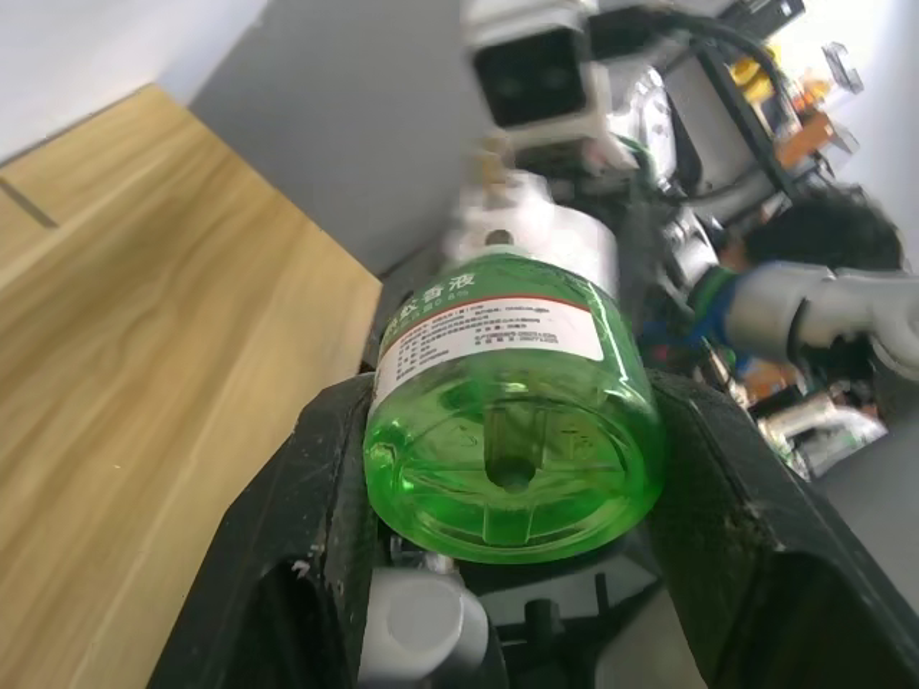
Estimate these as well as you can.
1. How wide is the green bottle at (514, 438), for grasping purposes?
3.9 centimetres
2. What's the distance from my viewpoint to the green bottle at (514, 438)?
7.4 centimetres
